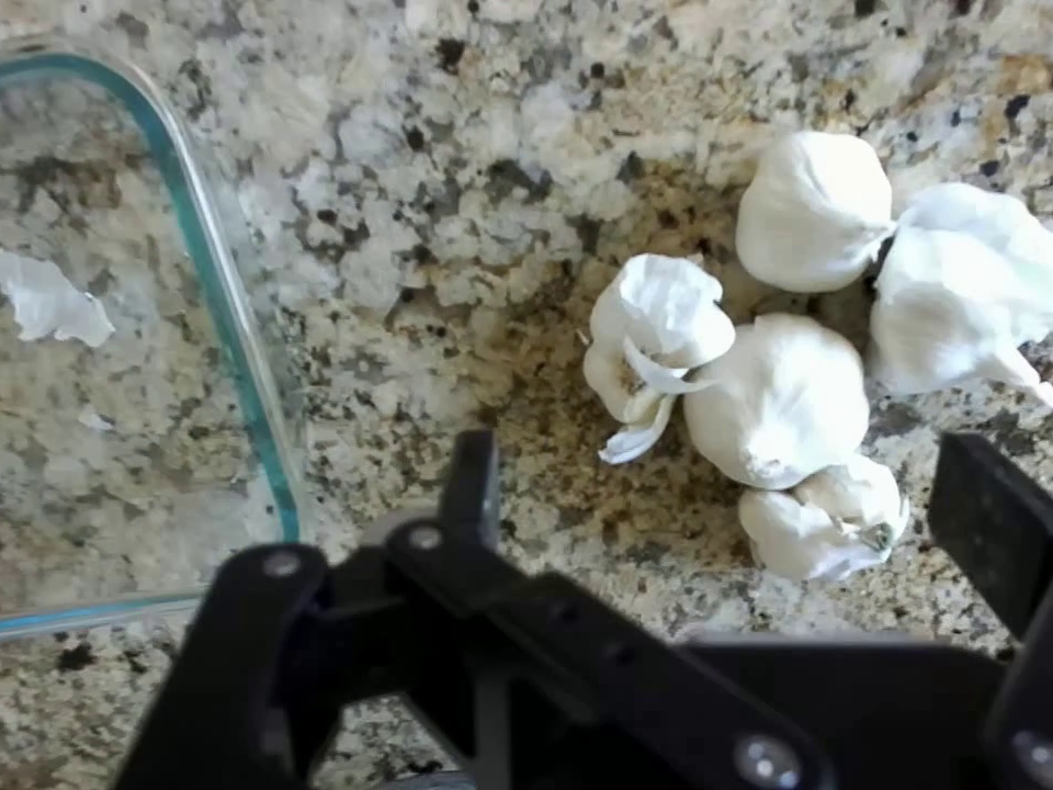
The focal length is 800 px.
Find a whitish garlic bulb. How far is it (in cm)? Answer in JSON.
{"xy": [814, 228], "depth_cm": 23.5}
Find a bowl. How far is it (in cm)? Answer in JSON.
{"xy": [83, 426], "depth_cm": 29.8}
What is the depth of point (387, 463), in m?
0.303
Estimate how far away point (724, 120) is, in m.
0.257
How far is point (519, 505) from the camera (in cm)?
30.8
